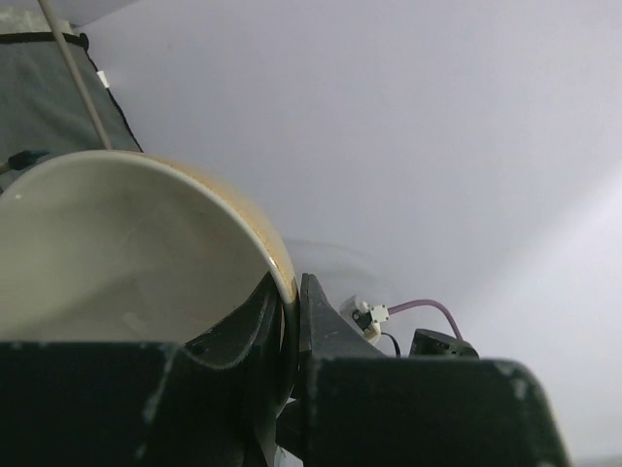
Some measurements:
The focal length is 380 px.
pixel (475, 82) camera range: 486 millimeters.
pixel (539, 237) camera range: 552 millimeters.
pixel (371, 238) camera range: 573 millimeters.
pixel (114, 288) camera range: 164 millimeters.
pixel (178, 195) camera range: 144 millimeters.
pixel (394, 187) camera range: 543 millimeters.
